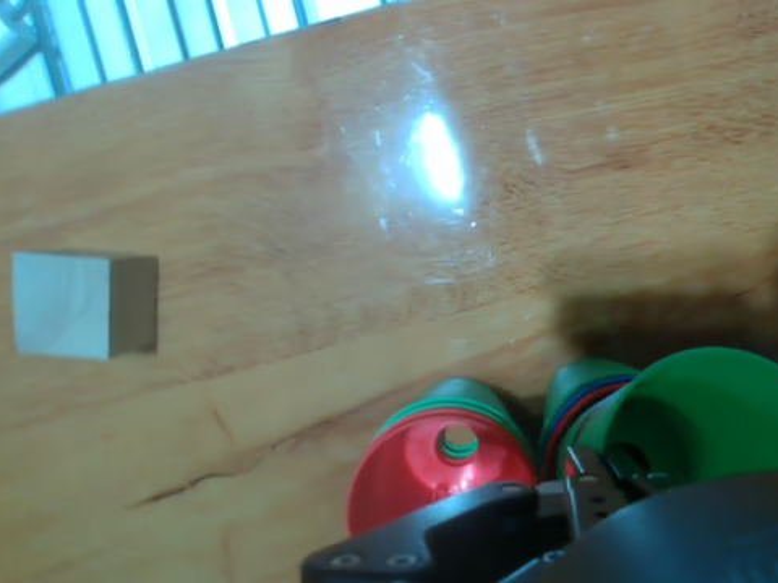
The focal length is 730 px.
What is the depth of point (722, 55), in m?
0.386
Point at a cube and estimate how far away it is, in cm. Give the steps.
Pixel: (83, 290)
Edge pixels: (85, 251), (85, 357)
Size in the image = 357 − 251 = 106 px
Physical size ≈ 5.0 cm
Distance = focal length × physical size ÷ size in the image = 730 × 5.0 ÷ 106 = 34.4 cm
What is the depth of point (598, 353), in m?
0.402
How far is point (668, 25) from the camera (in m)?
0.385
